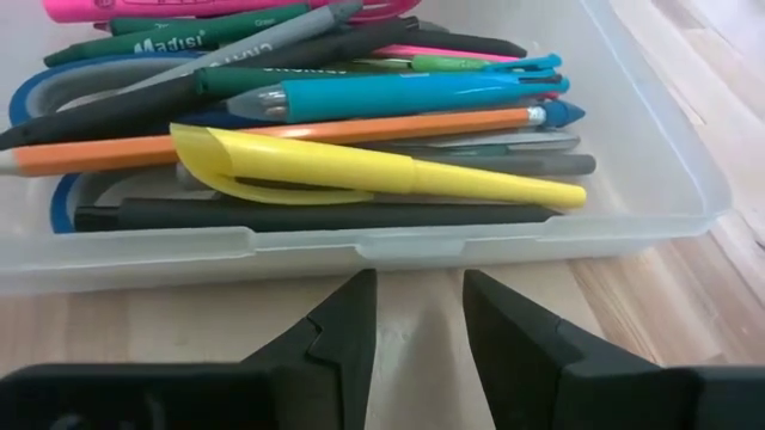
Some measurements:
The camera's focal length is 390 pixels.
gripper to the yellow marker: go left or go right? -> left
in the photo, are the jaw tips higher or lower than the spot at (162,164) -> lower
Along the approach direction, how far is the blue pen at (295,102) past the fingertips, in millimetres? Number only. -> 16
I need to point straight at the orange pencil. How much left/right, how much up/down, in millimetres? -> 85 left / 37 up
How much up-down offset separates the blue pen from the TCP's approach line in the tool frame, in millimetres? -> 48 up
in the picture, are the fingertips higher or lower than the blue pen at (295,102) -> lower
